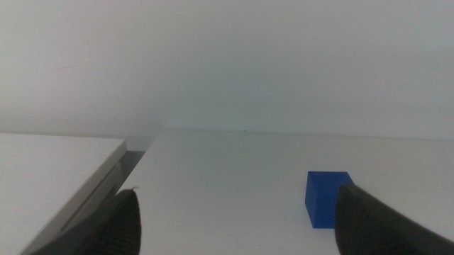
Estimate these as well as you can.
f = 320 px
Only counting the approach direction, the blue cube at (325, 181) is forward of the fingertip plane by 25.1 cm.
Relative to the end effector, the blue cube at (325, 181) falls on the right.
